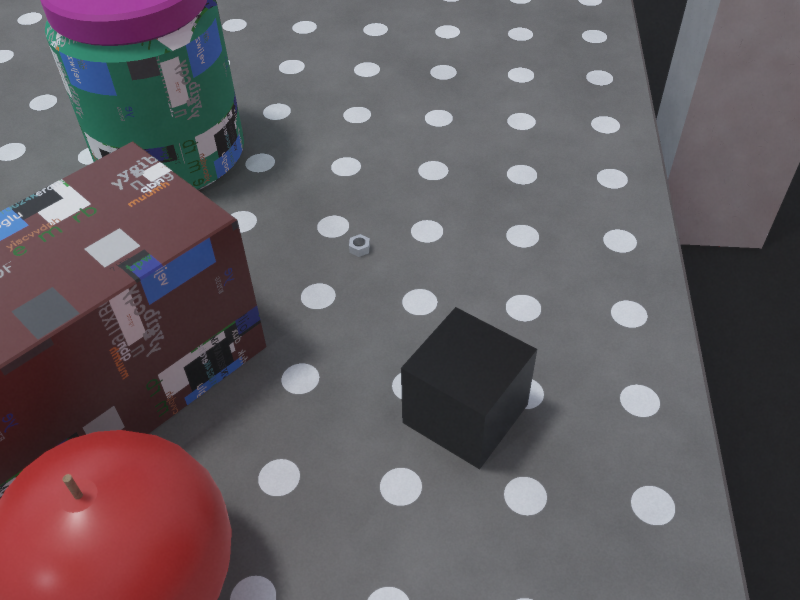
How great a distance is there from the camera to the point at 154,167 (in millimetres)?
322

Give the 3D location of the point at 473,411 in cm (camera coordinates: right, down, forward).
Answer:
(2.6, 4.0, 29.2)

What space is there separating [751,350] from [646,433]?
4.157 ft

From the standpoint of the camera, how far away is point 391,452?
323 mm

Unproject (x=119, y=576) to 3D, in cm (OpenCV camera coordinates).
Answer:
(-7.9, 7.8, 22.7)

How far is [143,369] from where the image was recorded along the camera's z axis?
30.7cm

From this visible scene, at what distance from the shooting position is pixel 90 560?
226 millimetres

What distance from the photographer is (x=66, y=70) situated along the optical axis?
37.5cm

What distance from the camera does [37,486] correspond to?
24.0cm

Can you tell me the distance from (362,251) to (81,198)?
0.134 metres

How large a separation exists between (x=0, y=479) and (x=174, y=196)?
0.388ft

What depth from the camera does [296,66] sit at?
50.9cm

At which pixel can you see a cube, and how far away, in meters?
(467, 386), 0.298 meters

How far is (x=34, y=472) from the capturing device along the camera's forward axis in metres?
0.246

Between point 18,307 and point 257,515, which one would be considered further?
point 257,515

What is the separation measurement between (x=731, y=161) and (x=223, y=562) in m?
1.439

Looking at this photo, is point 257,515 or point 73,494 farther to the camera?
point 257,515
